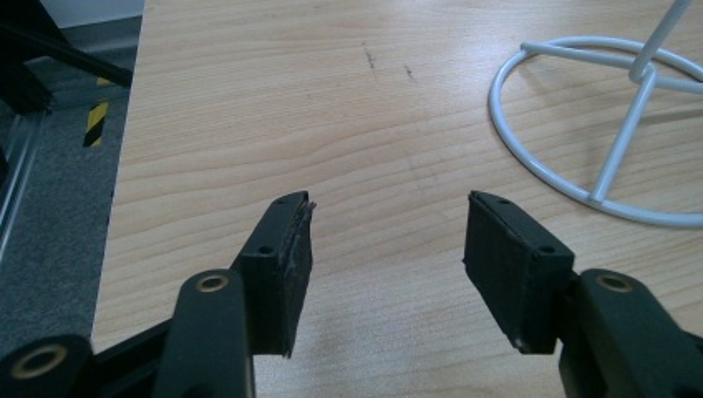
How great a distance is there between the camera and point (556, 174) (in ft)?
0.549

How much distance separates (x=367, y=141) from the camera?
0.624 ft

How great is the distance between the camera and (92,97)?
1.251 metres

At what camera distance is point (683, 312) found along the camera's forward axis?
5.36 inches

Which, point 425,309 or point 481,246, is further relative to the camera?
point 425,309

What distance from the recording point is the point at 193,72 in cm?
22.9

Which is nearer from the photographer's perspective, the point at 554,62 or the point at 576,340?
the point at 576,340

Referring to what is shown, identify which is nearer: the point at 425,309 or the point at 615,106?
the point at 425,309

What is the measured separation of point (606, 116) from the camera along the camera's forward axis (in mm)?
195

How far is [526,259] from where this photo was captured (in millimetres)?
72

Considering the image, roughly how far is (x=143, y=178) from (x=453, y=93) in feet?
0.573

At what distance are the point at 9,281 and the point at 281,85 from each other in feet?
3.535

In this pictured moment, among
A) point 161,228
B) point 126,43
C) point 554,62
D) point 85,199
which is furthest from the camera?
point 126,43

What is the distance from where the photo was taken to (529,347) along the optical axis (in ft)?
0.250

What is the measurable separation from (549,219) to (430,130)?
7.3cm

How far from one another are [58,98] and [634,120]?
162.6cm

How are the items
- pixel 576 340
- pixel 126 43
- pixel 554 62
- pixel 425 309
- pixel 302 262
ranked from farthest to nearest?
1. pixel 126 43
2. pixel 554 62
3. pixel 425 309
4. pixel 302 262
5. pixel 576 340

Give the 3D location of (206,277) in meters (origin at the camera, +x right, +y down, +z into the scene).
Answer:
(-0.028, 0.015, 0.069)

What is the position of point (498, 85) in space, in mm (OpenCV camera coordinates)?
(84, -65, 205)

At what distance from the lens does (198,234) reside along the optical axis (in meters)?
0.163

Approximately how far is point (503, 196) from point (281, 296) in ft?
0.428

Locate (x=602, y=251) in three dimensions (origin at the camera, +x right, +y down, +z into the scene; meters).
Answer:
(0.106, 0.022, 0.151)

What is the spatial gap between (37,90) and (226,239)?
146.0cm
